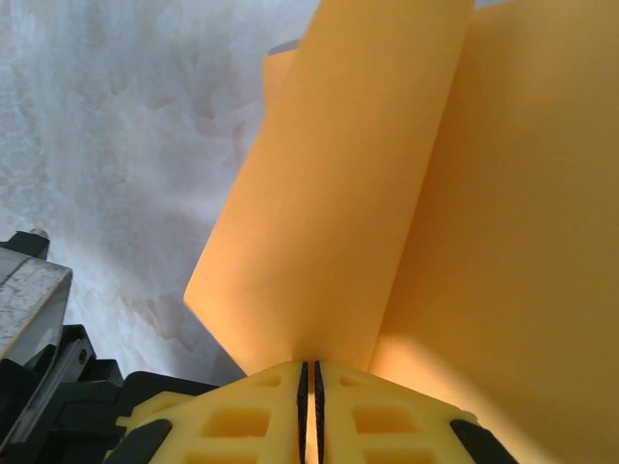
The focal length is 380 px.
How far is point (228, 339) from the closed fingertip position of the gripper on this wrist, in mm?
37

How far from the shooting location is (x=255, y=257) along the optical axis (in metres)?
0.101

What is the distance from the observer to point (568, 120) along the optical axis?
7.0cm

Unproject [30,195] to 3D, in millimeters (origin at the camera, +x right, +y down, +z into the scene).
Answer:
(-248, -36, 335)

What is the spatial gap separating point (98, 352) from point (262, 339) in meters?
0.242

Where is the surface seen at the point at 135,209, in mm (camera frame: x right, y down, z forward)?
(-90, -14, 197)

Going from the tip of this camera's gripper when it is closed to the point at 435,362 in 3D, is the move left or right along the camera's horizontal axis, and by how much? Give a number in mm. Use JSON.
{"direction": "right", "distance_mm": 32}

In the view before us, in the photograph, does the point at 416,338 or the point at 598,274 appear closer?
the point at 598,274

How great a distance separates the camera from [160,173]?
173 mm

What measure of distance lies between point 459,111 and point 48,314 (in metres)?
0.121

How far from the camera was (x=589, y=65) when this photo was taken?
0.066 metres

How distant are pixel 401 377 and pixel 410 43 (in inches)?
3.26

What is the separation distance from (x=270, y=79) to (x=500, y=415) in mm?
108

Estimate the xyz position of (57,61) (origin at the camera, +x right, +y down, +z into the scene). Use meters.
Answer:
(-0.156, -0.108, 0.232)

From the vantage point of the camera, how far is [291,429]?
0.063m

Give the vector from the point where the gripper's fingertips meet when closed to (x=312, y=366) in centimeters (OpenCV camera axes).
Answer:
(0.0, -0.3, 0.0)

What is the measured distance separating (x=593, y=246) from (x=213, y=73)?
4.88 inches

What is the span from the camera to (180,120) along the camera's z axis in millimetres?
154

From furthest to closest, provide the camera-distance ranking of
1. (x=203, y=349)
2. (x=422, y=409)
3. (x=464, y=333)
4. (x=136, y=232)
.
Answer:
1. (x=136, y=232)
2. (x=203, y=349)
3. (x=464, y=333)
4. (x=422, y=409)

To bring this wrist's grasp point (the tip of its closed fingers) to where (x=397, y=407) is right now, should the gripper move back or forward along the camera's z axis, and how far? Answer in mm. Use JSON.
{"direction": "back", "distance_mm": 23}

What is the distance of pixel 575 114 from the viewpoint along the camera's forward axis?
0.069 metres

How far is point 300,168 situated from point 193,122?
0.083 meters

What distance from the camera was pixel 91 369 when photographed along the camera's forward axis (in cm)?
16.1

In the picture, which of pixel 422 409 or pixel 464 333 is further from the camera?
pixel 464 333

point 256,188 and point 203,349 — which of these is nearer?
point 256,188

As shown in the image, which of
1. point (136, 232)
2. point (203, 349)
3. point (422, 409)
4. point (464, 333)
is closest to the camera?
point (422, 409)

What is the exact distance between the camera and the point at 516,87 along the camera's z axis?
0.074m
